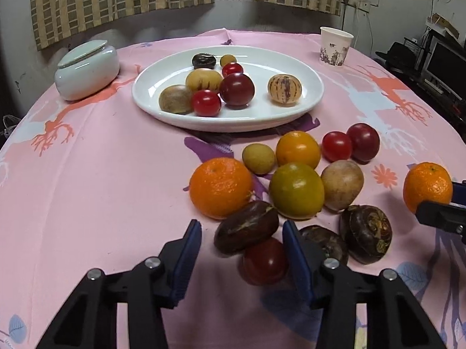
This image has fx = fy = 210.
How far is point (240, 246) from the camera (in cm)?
11.2
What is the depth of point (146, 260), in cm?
7.6
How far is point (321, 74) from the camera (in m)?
0.334
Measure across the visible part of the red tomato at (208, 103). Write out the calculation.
True size ≈ 3.2 cm
Opposite edges: (191, 103), (221, 103)
Size in the image = 221 − 191 = 30 px
